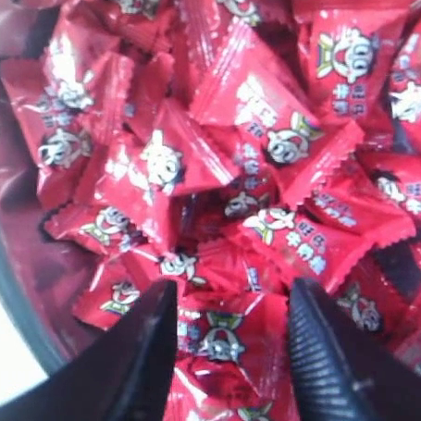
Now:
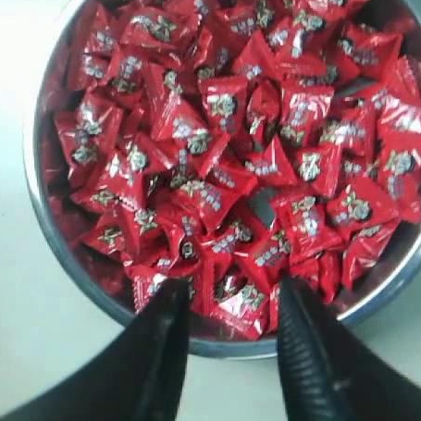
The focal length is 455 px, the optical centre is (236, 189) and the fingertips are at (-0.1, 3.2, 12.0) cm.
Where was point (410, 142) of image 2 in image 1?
out of view
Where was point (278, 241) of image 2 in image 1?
out of view
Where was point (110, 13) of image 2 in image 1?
out of view
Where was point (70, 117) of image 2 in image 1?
[33, 71]
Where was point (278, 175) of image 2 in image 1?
out of view
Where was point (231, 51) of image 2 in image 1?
out of view
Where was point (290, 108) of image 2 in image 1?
out of view
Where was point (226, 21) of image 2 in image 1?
out of view
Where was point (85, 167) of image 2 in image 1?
[69, 168]
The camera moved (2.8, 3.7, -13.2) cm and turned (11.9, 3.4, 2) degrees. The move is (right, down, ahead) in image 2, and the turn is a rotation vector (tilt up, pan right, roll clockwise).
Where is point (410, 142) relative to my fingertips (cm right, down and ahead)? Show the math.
Same point in image 1: out of view, so can't triangulate
Depth ≈ 21.8 cm
Right of the camera = (x - centre x) · depth / focal length = (410 - 236) · 21.8 / 455 = 8.3 cm
Down from the camera = (y - centre y) · depth / focal length = (142 - 189) · 21.8 / 455 = -2.3 cm
From the fingertips = (right, down, depth) - fingertips = (8.3, -2.3, 21.8) - (-0.1, 3.2, 12.0) = (8.4, -5.5, 9.8) cm
Between the fingers? no
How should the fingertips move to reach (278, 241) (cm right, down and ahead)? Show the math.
Same point in image 1: out of view, so can't triangulate
Depth ≈ 25.1 cm
Right of the camera = (x - centre x) · depth / focal length = (278 - 236) · 25.1 / 455 = 2.3 cm
Down from the camera = (y - centre y) · depth / focal length = (241 - 189) · 25.1 / 455 = 2.9 cm
From the fingertips = (right, down, depth) - fingertips = (2.3, 2.9, 25.1) - (-0.1, 3.2, 12.0) = (2.4, -0.3, 13.1) cm
Between the fingers? no
